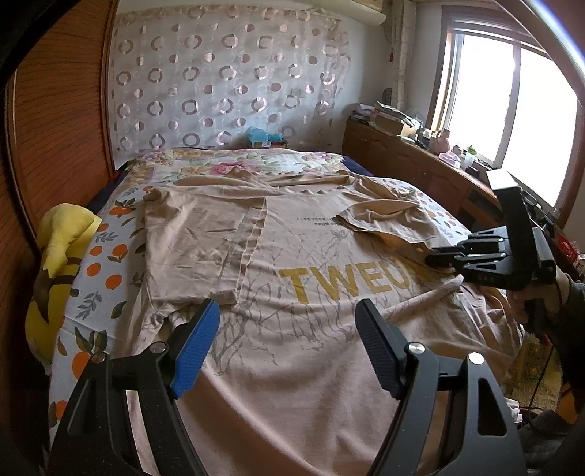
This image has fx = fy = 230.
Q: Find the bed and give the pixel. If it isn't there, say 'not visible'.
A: (110, 264)
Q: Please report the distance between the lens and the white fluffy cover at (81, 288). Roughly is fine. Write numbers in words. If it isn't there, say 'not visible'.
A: not visible
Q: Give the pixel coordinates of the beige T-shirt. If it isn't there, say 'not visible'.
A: (278, 256)
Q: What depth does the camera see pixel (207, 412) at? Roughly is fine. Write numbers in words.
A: Four inches.
